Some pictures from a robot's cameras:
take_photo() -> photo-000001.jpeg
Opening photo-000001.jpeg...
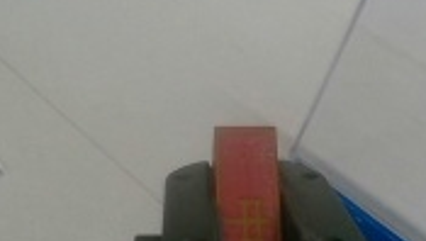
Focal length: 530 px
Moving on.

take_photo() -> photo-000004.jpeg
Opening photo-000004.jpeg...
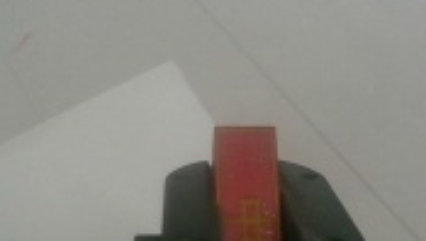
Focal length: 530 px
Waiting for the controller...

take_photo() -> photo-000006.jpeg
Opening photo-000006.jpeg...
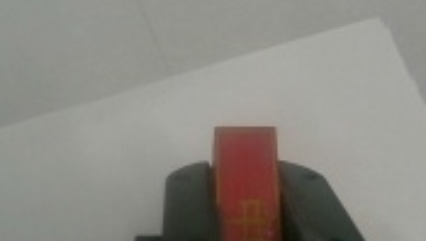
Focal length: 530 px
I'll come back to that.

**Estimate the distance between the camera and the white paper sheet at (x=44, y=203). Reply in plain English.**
Around 5.3 in.

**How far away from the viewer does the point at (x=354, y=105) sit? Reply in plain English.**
The point at (x=354, y=105) sits about 5.8 in away.

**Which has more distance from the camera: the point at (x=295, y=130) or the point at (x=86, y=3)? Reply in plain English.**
I think the point at (x=86, y=3).

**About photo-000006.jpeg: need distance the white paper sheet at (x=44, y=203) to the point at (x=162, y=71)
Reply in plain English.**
It's about 1.9 in.

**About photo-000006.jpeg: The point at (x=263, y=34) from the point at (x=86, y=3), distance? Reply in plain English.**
I get 2.2 in.

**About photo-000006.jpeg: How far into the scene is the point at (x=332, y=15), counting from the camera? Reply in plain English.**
It's 6.3 in away.

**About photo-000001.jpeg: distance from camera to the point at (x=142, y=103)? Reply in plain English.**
Close to 10.0 in.

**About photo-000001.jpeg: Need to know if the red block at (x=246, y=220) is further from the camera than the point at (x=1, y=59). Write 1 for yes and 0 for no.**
0

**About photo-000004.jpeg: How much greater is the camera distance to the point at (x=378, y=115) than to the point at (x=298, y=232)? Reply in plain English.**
Around 5.3 in, I think.

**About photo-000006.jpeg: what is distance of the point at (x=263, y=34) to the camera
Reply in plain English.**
Its depth is about 6.2 in.

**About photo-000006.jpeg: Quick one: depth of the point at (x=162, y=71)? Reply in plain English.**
Around 6.0 in.

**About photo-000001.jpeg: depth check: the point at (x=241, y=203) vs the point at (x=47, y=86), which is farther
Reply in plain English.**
The point at (x=47, y=86) is farther.

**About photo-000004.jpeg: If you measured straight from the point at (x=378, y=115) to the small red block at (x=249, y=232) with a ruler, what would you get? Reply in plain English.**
Somewhere around 5.5 in.

